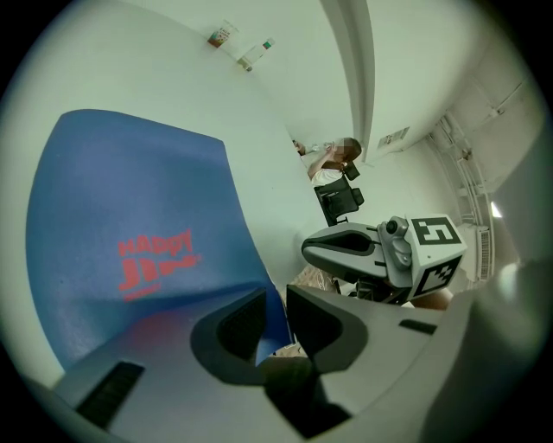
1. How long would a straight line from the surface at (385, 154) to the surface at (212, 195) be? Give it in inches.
~131.9 in
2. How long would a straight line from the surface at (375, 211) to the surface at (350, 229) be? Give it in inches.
~115.1 in
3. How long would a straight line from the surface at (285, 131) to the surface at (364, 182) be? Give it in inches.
~107.5 in
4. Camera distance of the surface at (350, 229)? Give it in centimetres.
~16.8 cm
